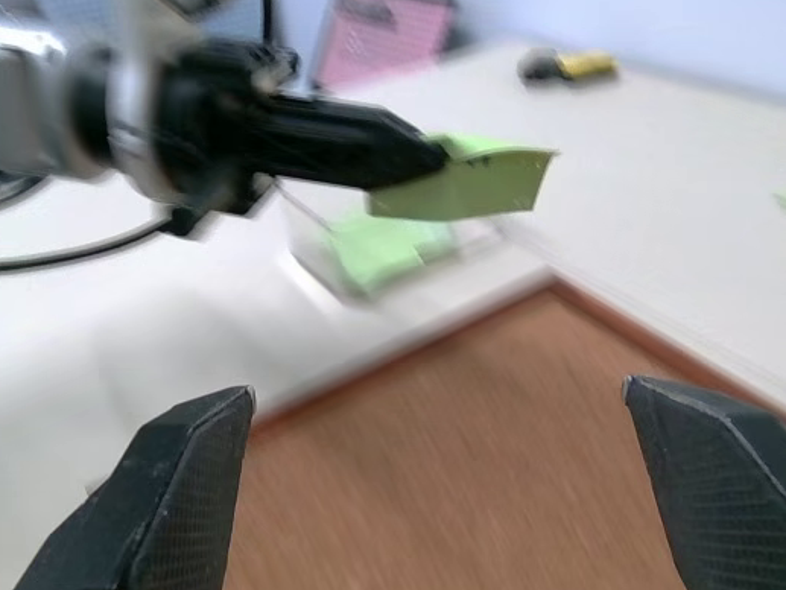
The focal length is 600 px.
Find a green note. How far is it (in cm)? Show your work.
Position in the image: (490, 178)
Opposite edges: (458, 219), (463, 135)
Apparent span = √((463 − 458)² + (219 − 135)²) = 84 px
Physical span ≈ 3.0 cm
Distance = focal length × physical span ÷ apparent span = 600 × 3.0 ÷ 84 = 21.4 cm
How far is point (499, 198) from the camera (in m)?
0.221
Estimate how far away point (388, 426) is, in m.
0.296
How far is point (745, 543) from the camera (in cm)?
7.0
